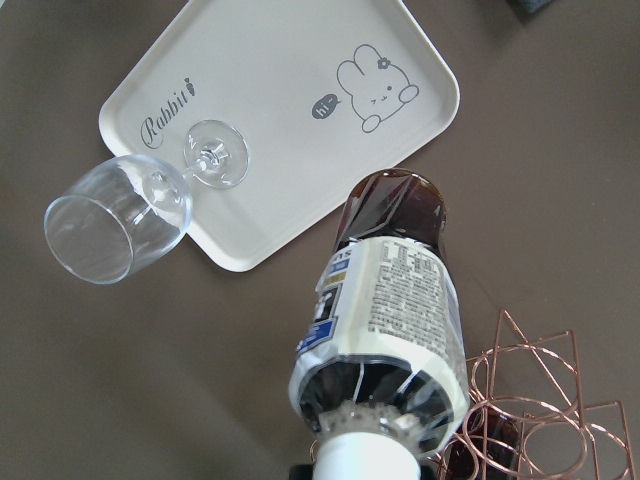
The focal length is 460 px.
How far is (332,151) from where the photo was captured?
0.436m

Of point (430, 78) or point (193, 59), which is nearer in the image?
point (430, 78)

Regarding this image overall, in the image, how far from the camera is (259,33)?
403mm

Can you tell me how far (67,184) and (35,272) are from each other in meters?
0.154

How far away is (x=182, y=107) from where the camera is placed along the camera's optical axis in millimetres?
450

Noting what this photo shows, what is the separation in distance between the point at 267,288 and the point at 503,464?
29.9 centimetres

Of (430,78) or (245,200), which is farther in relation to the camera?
(245,200)

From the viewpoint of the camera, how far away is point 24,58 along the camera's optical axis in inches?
18.34

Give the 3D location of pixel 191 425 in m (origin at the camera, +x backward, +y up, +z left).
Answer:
(-0.666, -0.269, 0.187)

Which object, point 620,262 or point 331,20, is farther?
point 620,262

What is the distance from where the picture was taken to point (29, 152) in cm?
51.6

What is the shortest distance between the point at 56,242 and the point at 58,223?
0.014m

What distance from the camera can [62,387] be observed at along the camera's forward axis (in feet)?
2.284

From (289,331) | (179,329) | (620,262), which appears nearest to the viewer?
(620,262)

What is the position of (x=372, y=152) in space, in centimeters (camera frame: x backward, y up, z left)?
(-42.7, 8.0, -4.7)

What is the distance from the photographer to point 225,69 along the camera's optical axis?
42.4 centimetres

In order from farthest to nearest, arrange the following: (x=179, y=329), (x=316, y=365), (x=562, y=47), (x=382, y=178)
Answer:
1. (x=179, y=329)
2. (x=562, y=47)
3. (x=382, y=178)
4. (x=316, y=365)

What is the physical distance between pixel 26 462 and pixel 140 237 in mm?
778

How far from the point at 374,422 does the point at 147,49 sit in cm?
41.5

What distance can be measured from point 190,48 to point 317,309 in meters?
0.329

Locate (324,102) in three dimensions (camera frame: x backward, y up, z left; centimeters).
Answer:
(-41.7, 12.3, -0.3)

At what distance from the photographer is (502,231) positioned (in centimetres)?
43.4

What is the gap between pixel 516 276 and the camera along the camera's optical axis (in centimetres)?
45.2
